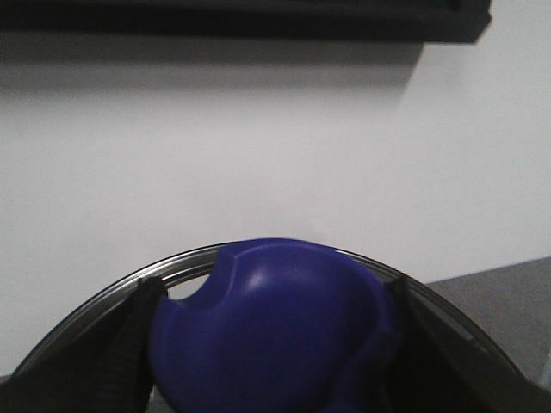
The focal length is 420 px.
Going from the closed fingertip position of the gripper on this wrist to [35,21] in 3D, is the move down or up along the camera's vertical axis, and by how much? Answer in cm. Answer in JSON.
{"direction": "up", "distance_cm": 13.1}

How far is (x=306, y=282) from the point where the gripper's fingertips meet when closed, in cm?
1.2

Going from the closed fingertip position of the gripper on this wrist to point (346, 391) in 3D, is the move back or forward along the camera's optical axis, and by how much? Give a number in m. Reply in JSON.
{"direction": "back", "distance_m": 0.027}

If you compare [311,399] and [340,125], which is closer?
[311,399]

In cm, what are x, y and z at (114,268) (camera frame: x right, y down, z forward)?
(-15.0, 7.3, 39.5)

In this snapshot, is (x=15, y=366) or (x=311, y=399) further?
(x=15, y=366)

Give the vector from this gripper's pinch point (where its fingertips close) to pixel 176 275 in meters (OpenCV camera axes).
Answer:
(-0.042, 0.004, 0.064)

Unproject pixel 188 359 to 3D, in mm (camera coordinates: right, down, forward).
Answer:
(-20, 39, 98)

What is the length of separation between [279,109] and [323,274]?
29.4 cm

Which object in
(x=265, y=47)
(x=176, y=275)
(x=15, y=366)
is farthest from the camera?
(x=15, y=366)

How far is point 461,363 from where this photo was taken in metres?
0.076

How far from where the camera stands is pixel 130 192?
37.2 cm

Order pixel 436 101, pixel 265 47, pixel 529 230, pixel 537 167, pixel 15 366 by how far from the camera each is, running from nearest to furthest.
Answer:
1. pixel 265 47
2. pixel 15 366
3. pixel 436 101
4. pixel 537 167
5. pixel 529 230

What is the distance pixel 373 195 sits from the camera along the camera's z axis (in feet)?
1.566

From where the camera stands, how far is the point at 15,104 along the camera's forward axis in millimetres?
314

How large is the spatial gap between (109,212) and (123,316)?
30.7 centimetres

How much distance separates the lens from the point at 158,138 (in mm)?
364

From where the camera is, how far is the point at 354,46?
1.315 feet

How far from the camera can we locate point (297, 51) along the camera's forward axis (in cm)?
38.2

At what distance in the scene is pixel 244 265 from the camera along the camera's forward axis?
11.9cm

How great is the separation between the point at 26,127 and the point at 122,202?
0.308ft

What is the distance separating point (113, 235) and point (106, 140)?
0.288ft

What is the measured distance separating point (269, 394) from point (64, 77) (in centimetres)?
30.0

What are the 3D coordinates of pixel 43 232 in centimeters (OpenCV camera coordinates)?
(-19.4, 3.6, 35.8)

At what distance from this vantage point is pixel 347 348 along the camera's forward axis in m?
0.104

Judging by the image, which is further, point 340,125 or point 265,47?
point 340,125

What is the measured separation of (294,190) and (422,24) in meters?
0.190
